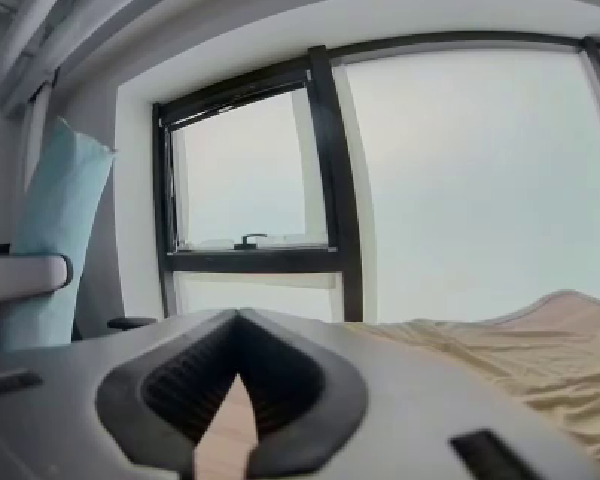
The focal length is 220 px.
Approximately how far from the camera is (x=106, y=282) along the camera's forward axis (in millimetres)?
797

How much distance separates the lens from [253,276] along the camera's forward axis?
106.4 cm

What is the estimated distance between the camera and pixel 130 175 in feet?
2.71

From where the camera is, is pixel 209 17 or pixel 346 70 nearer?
pixel 209 17

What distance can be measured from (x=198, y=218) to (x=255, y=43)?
885 millimetres

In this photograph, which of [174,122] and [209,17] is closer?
[209,17]

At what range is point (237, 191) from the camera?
104.0 centimetres

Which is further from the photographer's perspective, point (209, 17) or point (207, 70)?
point (207, 70)

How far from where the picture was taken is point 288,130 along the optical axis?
962mm

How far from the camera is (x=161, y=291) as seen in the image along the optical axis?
3.408 feet

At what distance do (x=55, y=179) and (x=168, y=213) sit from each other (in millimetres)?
1069

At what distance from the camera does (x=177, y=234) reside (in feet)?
3.57

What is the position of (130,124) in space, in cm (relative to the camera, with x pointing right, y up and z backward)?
(-81.9, 55.7, -79.7)

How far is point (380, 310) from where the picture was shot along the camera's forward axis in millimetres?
1014

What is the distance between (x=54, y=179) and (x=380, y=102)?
3.674 feet

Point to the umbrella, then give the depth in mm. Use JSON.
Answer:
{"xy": [58, 237], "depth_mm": 102}

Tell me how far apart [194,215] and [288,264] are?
56.2 cm

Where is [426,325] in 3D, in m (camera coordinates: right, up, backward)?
(0.359, -0.244, -0.628)
